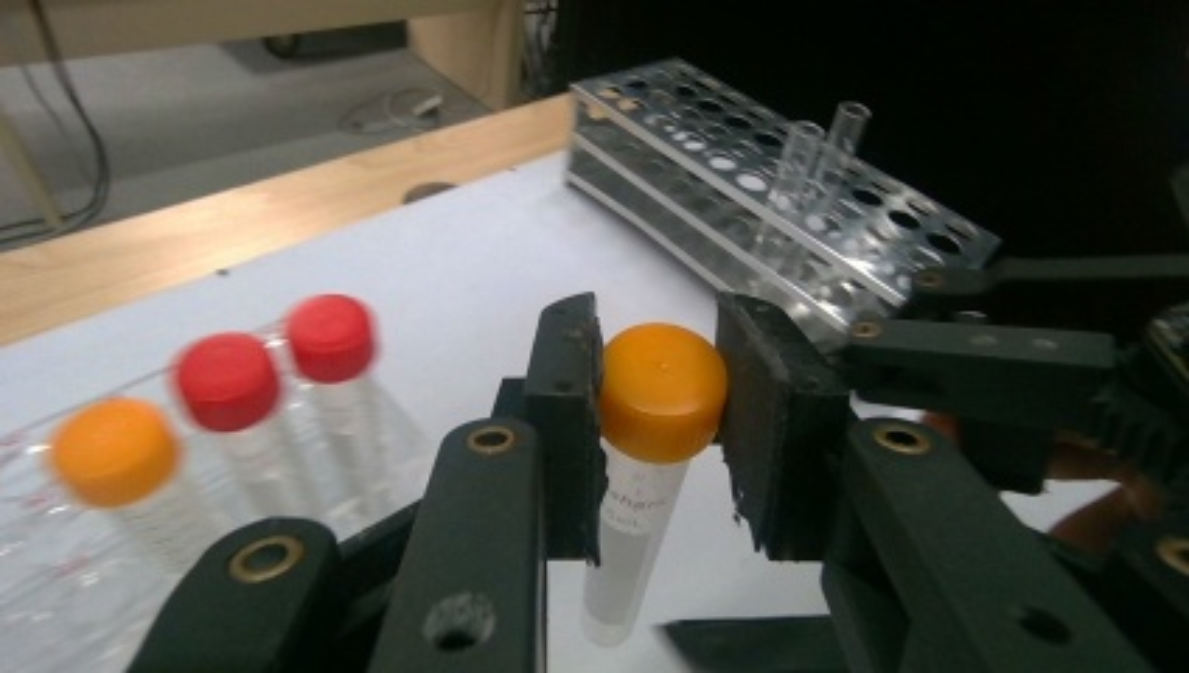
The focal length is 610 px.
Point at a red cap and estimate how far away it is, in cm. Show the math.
Position in the image: (225, 371)
Edge pixels: (207, 337), (246, 424)
Apparent size = √((246 - 207)² + (424 - 337)²) = 95 px
Physical size ≈ 2.2 cm
Depth = focal length × physical size / apparent size = 610 × 2.2 / 95 = 14.1 cm
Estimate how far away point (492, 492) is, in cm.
6.4
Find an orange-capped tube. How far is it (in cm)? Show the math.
Position in the image: (113, 444)
Edge pixels: (108, 512), (177, 443)
Apparent size = √((177 - 108)² + (512 - 443)²) = 98 px
Physical size ≈ 2.0 cm
Depth = focal length × physical size / apparent size = 610 × 2.0 / 98 = 12.4 cm
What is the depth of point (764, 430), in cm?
8.4
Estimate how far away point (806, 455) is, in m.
0.080
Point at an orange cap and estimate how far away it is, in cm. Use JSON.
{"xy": [663, 396], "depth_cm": 9.7}
